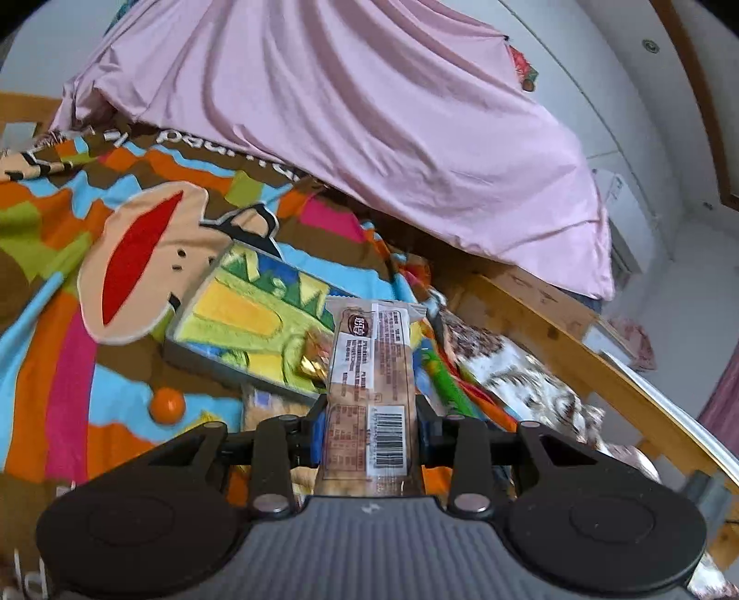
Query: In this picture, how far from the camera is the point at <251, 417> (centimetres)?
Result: 28.1
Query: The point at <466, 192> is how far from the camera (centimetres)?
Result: 73.4
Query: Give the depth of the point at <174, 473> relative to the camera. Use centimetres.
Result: 6.2
